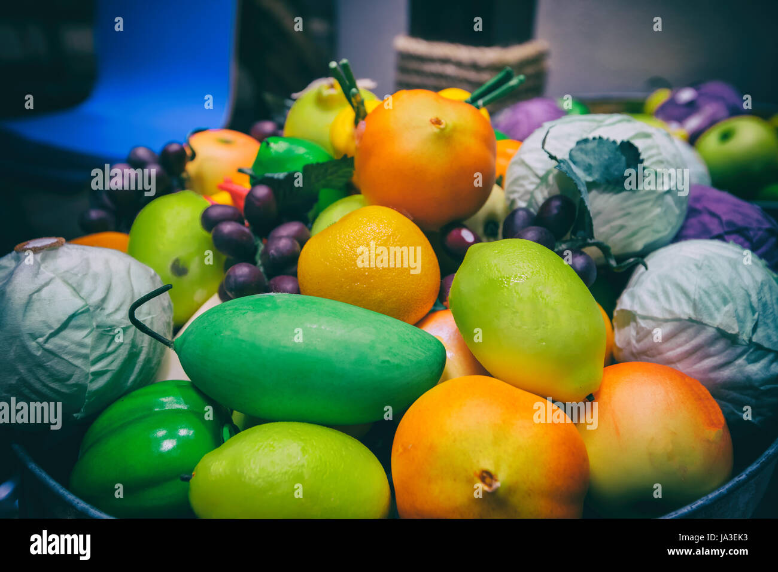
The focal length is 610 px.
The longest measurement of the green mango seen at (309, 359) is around 5 inches.
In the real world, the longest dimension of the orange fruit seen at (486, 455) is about 3 inches.
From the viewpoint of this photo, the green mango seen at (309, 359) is 11 inches away.
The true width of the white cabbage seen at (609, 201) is 5 inches.
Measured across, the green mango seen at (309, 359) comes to 2 inches.
